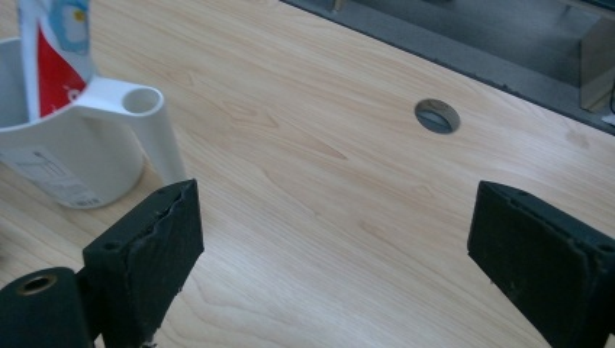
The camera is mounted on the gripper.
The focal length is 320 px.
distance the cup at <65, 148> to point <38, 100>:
0.030 m
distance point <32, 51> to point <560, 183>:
0.421 m
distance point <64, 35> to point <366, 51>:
0.306 m
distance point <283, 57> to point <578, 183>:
0.329 m
